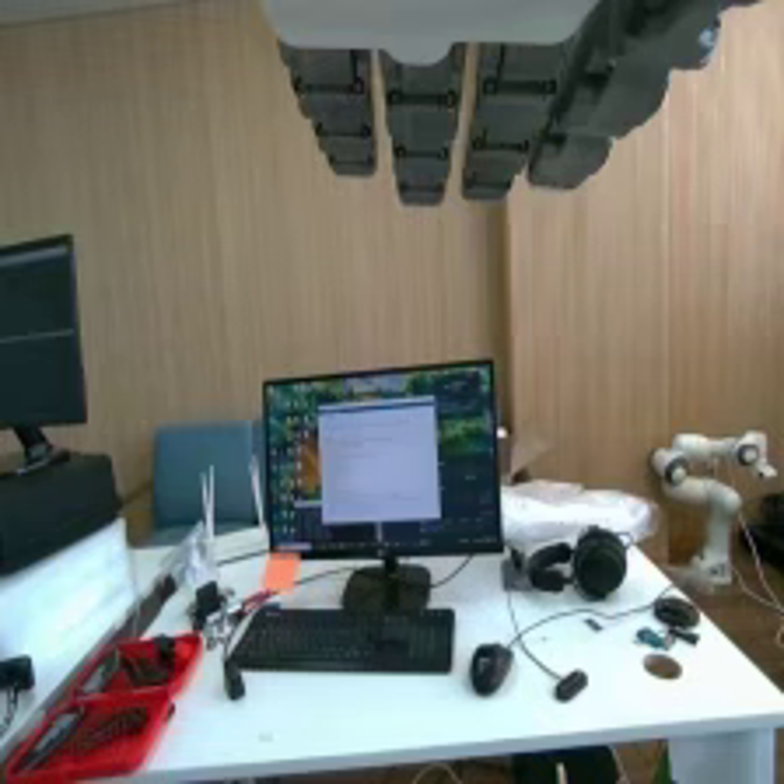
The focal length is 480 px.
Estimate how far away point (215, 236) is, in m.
2.727
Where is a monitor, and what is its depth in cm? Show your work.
Position in the image: (383, 463)
Endpoints: (266, 494), (493, 482)
Apparent span = √((493 - 266)² + (494 - 482)²) = 227 px
Actual span ≈ 52.4 cm
Distance = focal length · actual span / apparent span = 480 · 52.4 / 227 = 110.8 cm
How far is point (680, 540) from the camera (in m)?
2.704
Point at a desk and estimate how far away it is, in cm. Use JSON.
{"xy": [418, 701], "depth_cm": 81.2}
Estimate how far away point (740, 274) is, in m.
2.606
